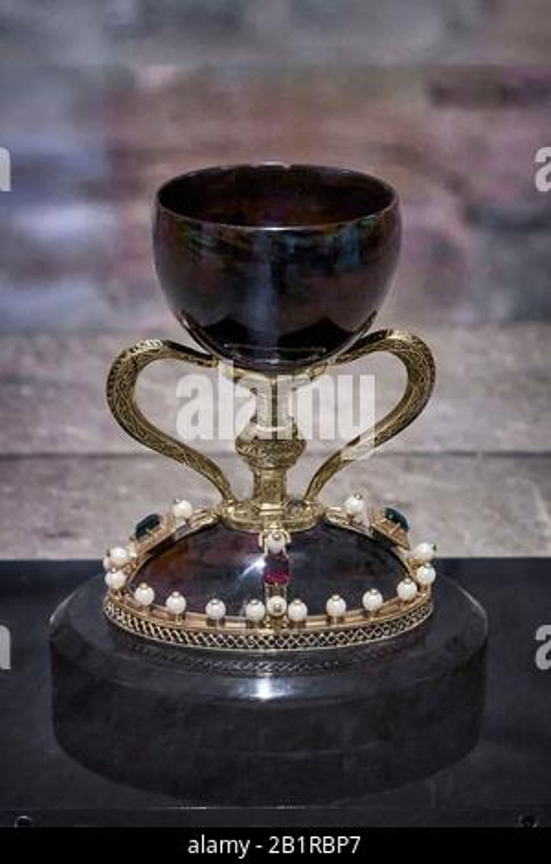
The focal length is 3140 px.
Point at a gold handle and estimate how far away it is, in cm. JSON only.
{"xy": [397, 414], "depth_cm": 126.0}
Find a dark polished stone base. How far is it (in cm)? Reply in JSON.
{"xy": [269, 710], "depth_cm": 120.2}
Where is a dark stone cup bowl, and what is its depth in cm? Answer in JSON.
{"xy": [276, 260], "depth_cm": 117.4}
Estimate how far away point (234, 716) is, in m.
1.204
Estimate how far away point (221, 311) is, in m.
1.189
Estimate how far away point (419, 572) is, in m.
1.255
